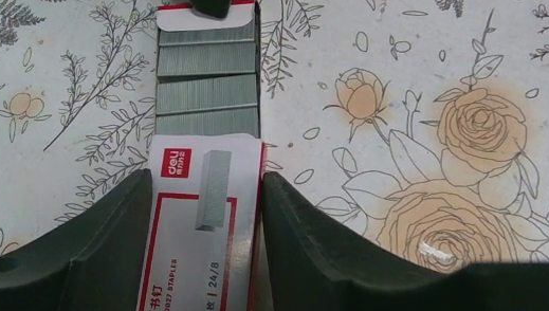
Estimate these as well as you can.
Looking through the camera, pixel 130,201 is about 0.111 meters away.
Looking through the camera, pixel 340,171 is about 0.155 meters away.
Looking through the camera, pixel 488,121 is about 0.156 meters away.
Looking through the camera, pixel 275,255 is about 0.115 meters away.
